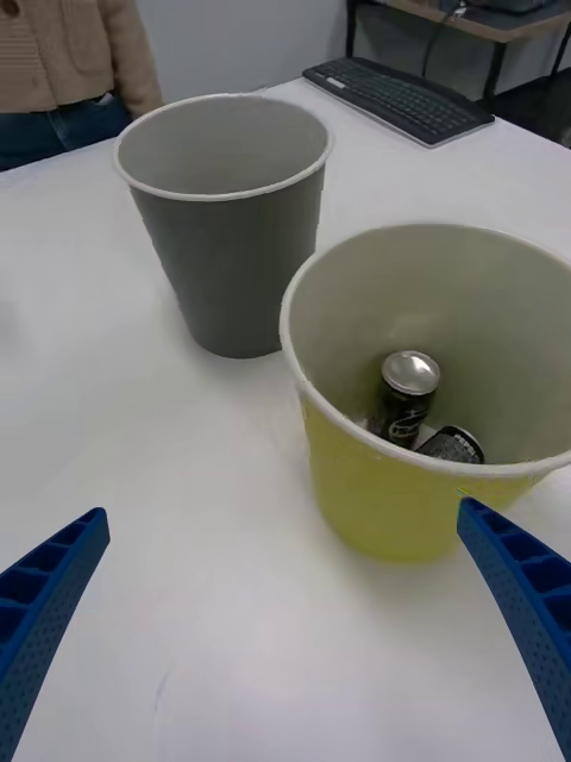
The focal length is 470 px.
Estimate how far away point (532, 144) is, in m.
0.843
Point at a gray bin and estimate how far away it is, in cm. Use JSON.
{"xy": [232, 238], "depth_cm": 41.1}
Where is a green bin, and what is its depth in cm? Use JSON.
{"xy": [394, 511], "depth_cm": 29.9}
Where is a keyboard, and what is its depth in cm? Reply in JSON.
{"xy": [399, 99], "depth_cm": 93.9}
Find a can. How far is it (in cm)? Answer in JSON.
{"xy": [450, 445], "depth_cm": 42.4}
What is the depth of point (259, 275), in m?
0.457
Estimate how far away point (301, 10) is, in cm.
175.1
